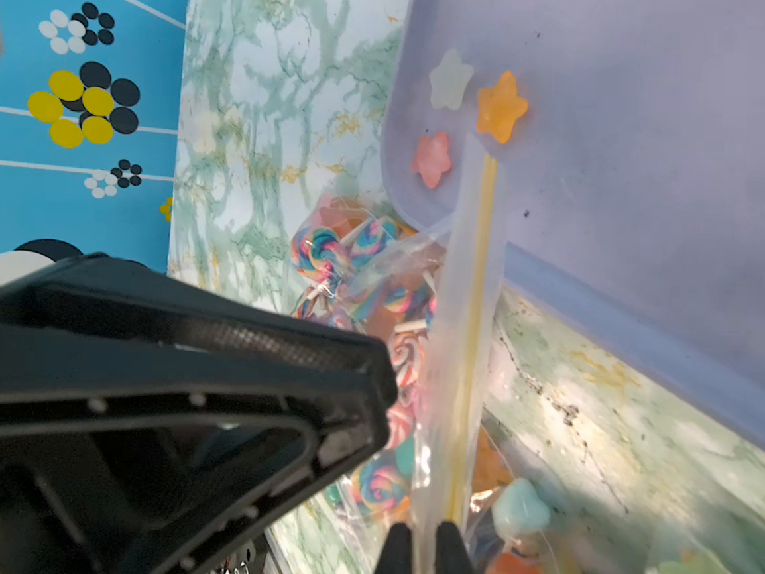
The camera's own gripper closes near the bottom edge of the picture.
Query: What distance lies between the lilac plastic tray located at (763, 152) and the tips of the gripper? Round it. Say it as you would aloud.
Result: Twelve centimetres
